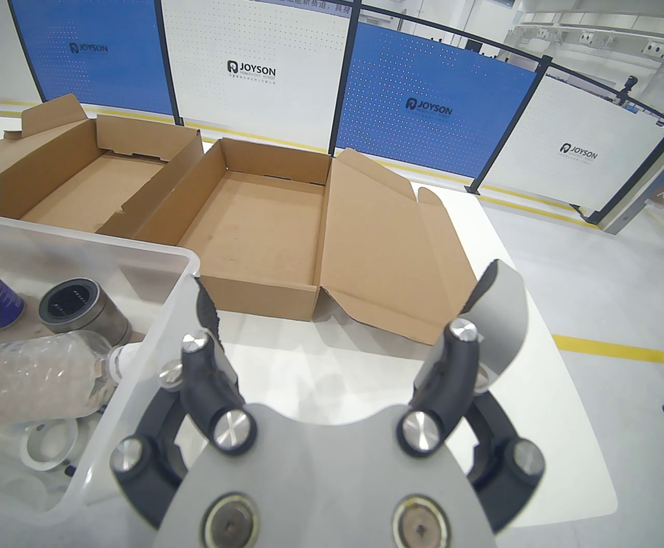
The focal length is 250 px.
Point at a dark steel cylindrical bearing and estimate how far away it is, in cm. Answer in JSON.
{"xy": [83, 312], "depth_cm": 19.8}
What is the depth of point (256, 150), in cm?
47.2
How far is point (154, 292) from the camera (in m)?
0.272
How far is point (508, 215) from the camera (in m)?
2.165
